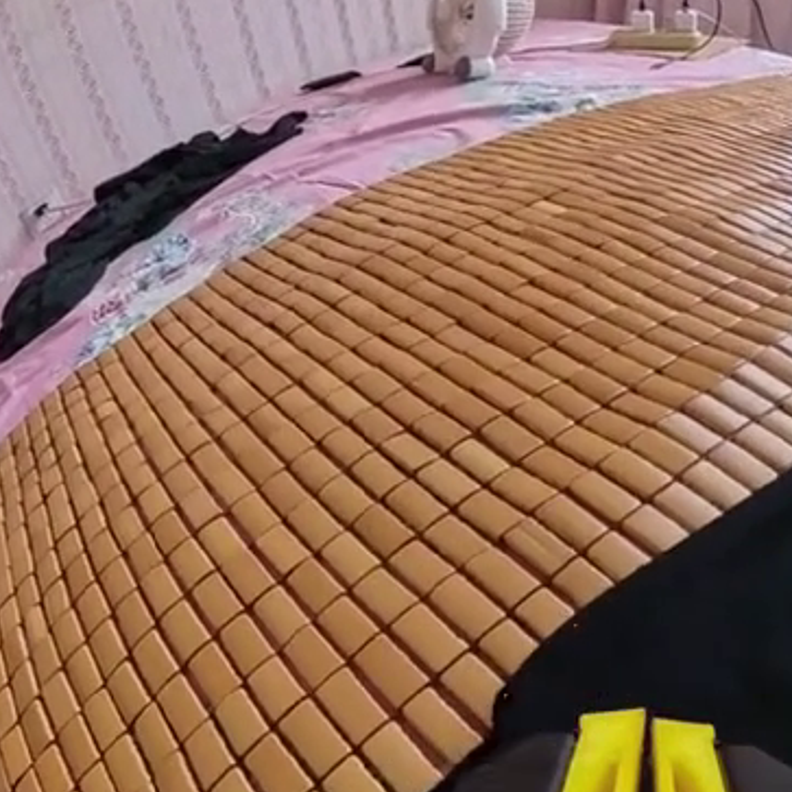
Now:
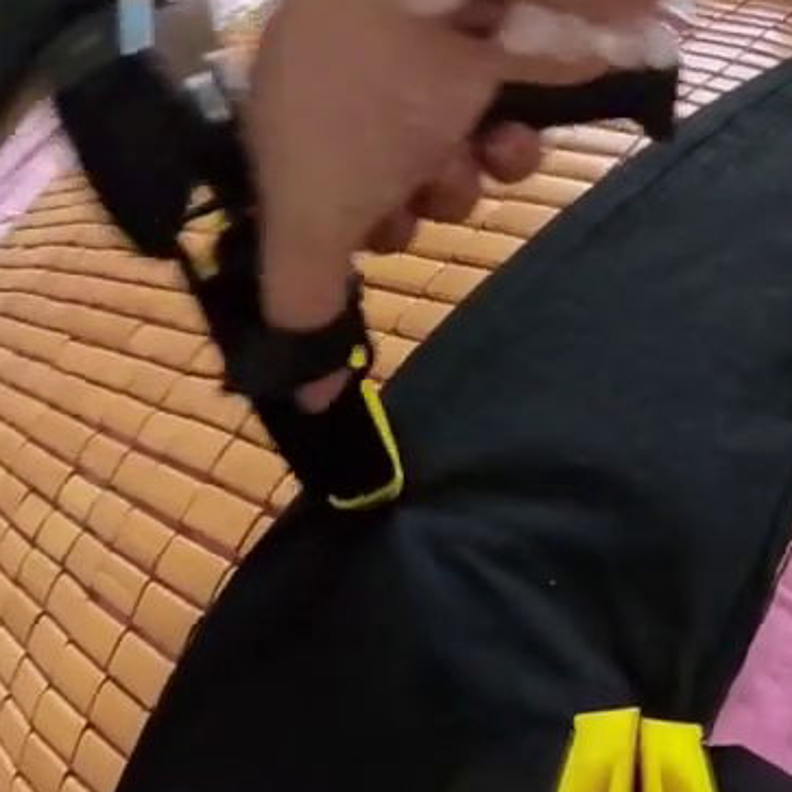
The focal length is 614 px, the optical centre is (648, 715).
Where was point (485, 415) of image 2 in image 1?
out of view
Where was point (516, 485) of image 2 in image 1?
out of view
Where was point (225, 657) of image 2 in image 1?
[682, 642]
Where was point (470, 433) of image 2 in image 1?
out of view
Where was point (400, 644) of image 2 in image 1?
out of view
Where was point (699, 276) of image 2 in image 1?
out of view
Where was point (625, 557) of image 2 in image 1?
out of view
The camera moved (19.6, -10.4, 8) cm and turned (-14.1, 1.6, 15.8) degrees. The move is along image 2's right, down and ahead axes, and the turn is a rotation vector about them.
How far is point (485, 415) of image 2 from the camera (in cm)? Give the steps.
Same point in image 1: out of view, so can't triangulate
Estimated depth ~ 27.7 cm
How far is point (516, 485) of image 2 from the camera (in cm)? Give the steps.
Same point in image 1: out of view, so can't triangulate
Estimated depth ~ 27.3 cm
